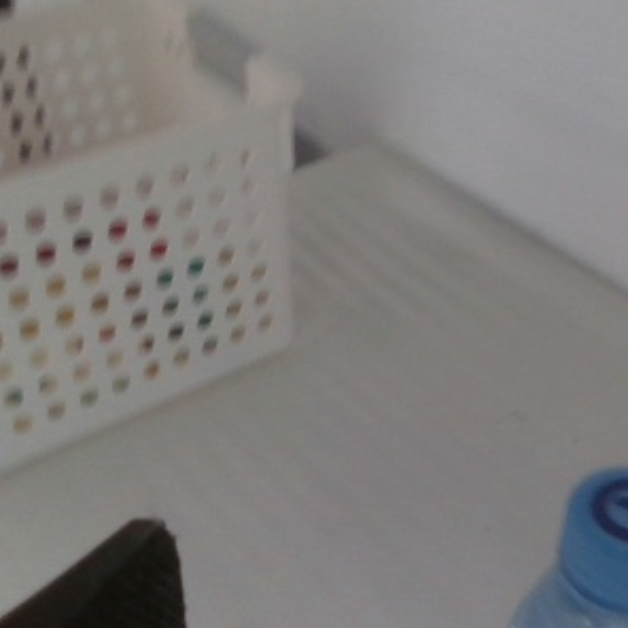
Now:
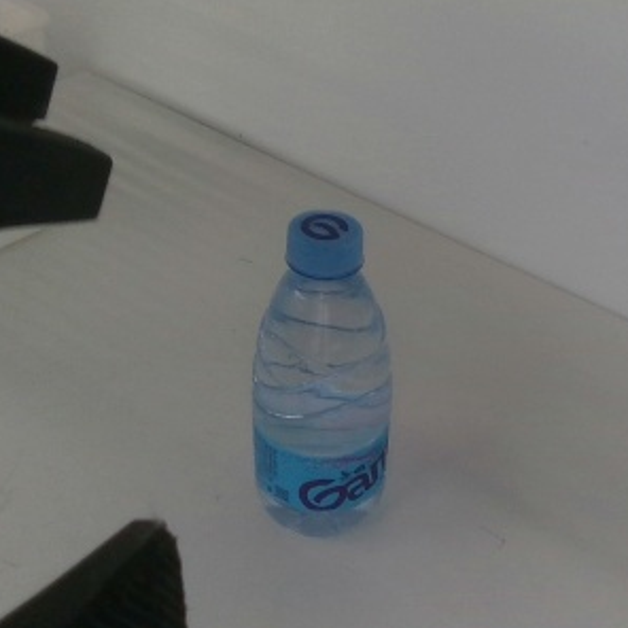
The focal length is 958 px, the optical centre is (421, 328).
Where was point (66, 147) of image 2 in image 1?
moved
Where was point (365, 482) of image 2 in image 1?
out of view
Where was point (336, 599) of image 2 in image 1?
out of view
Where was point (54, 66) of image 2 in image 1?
moved
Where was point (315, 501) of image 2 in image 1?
out of view
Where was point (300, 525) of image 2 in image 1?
out of view
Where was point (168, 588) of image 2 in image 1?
on the gripper
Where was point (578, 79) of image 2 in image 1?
out of view
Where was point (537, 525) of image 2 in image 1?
out of view
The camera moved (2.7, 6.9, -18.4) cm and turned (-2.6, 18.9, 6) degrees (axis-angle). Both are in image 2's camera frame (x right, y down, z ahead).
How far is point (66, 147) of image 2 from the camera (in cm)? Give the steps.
Same point in image 1: it moved, so can't triangulate
Estimated depth ≈ 25.7 cm
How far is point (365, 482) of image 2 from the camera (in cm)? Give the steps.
Same point in image 1: out of view, so can't triangulate
Estimated depth ≈ 45.8 cm
